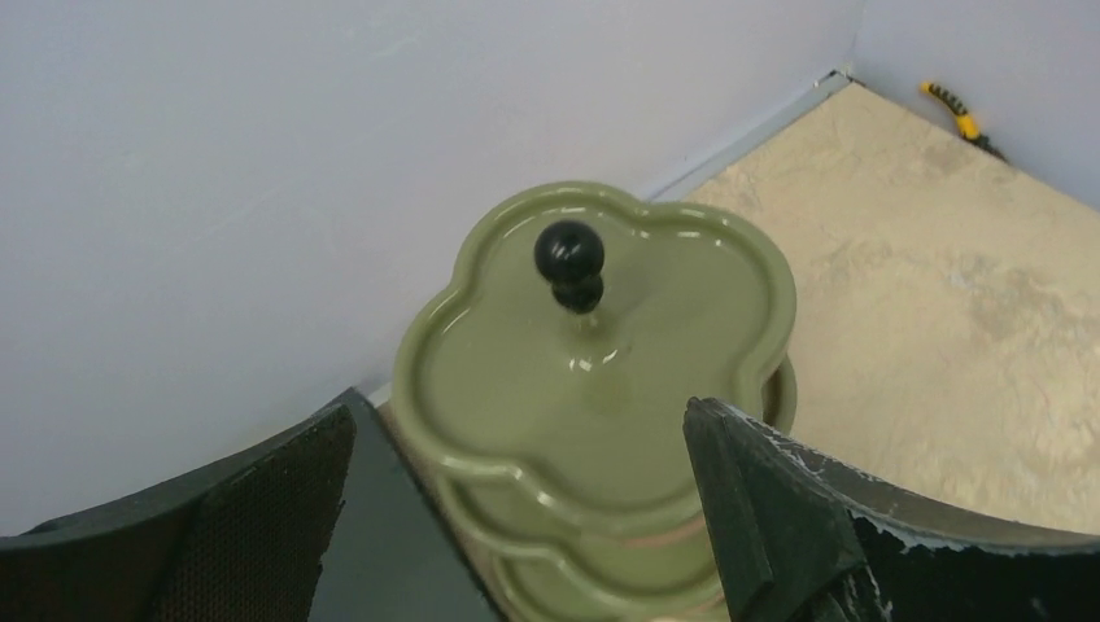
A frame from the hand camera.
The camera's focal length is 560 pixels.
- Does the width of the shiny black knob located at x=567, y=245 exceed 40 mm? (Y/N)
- N.
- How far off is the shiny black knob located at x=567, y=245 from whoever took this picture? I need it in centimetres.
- Measured from the camera, the shiny black knob located at x=567, y=245 is 22 cm away.
